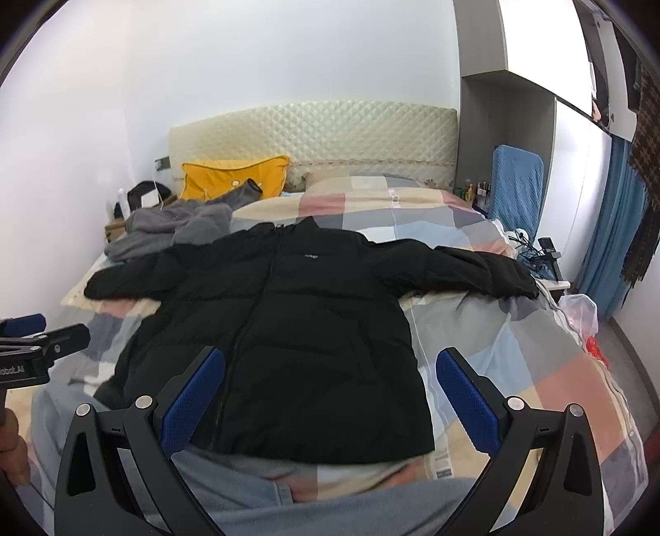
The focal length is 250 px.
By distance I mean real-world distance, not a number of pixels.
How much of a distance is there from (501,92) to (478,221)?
1.01m

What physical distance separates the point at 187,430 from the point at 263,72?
5.337 feet

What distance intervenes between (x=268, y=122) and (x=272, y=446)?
4.698 feet

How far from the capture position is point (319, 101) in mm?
1136

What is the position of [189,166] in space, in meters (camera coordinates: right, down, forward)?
(-0.795, -0.624, 1.202)

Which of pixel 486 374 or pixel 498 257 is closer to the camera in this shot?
pixel 486 374

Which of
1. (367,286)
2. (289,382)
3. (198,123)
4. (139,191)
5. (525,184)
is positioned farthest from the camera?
(139,191)

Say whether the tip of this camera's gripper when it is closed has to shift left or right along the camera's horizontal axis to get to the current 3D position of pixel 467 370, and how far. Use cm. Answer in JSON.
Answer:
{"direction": "right", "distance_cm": 5.4}

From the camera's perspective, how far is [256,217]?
3.146 ft

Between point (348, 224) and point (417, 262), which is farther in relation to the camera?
point (348, 224)

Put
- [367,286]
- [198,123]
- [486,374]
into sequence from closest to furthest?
[486,374] < [367,286] < [198,123]

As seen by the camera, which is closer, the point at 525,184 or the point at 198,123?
the point at 525,184

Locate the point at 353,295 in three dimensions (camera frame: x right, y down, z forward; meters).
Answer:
(0.052, 0.041, 0.526)

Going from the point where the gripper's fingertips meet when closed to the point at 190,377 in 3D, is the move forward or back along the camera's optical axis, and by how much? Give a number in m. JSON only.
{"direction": "back", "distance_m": 0.049}

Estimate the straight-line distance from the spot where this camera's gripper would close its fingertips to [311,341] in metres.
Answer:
0.27

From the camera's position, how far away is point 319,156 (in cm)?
128.4

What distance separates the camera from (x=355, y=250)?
2.170ft

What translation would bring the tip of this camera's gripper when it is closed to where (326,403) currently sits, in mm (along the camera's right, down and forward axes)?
(-4, 123, 159)

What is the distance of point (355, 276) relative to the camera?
0.57 m

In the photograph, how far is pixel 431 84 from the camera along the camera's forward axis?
1084mm

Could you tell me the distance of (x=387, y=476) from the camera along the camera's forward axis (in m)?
0.24

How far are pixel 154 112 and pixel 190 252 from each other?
140.0 cm

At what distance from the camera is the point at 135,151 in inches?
51.26

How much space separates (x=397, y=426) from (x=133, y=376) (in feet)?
1.38

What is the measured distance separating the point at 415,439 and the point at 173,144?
1.76m

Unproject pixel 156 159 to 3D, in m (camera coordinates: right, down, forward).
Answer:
(-1.215, -0.821, 1.348)

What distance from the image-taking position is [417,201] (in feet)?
3.29
